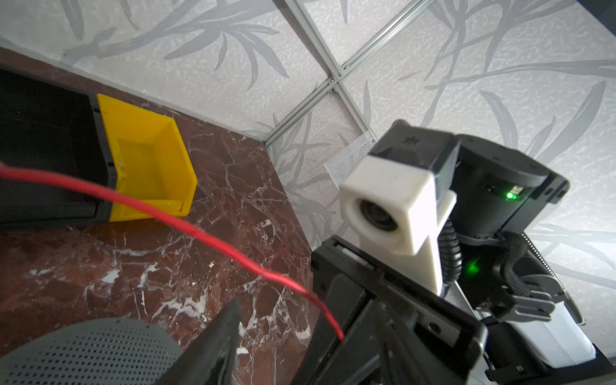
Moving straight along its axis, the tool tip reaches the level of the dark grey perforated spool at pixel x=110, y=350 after 69 millimeters.
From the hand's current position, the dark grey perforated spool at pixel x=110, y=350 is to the left.
